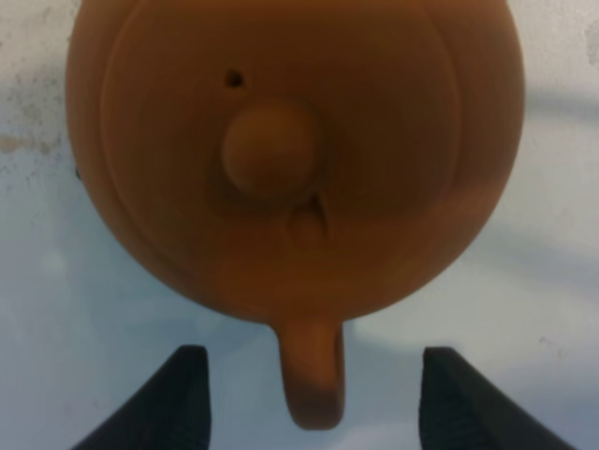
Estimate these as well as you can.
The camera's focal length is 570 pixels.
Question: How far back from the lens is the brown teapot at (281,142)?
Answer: about 3.4 inches

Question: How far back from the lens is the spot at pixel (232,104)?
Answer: about 3.5 inches

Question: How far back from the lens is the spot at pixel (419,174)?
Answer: about 3.7 inches

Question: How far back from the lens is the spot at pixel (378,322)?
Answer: about 6.7 inches

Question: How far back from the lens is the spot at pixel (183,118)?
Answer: about 3.5 inches

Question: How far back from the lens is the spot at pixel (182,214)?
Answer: about 3.8 inches

